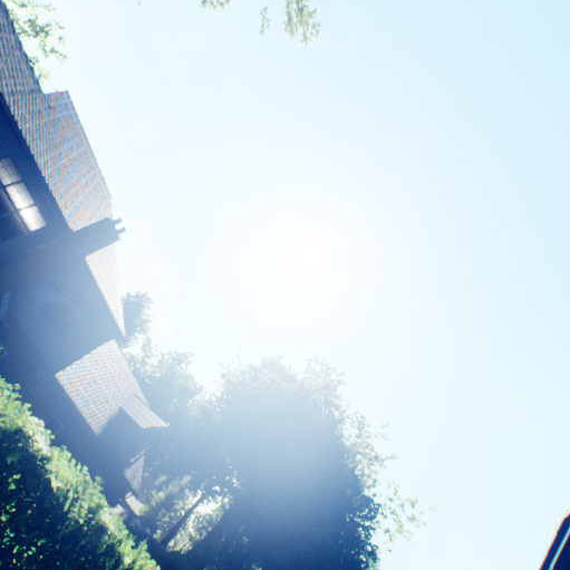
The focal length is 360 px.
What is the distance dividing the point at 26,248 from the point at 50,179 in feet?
9.67

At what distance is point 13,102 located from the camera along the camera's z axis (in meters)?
12.5

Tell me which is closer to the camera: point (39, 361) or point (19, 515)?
point (19, 515)

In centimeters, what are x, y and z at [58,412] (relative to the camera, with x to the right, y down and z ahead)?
(-1092, 616, 1613)

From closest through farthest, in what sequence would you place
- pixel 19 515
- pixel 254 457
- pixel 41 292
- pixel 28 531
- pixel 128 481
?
pixel 19 515, pixel 28 531, pixel 128 481, pixel 41 292, pixel 254 457

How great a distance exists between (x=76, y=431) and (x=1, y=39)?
17.0 m

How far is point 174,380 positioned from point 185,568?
1432 inches

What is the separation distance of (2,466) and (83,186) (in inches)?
569

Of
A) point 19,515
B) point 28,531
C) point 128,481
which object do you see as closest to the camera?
point 19,515

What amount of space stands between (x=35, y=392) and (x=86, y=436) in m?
4.08

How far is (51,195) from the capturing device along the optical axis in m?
13.6

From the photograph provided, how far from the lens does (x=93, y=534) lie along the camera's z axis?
762 cm

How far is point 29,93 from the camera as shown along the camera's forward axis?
1386 cm

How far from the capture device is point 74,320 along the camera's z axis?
22099 millimetres

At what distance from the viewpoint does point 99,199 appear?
18.8 metres

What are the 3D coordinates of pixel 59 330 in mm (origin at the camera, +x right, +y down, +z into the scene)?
(-16223, 3348, 24341)

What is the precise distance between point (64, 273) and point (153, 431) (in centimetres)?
1156

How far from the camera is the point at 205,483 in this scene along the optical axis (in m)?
45.9

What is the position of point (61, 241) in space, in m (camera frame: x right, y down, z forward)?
(-9.21, -1.75, 14.12)

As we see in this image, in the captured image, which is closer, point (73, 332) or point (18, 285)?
point (18, 285)

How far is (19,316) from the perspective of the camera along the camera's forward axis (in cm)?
1398

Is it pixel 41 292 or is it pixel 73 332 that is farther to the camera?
pixel 41 292

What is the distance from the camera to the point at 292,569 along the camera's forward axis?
45958mm
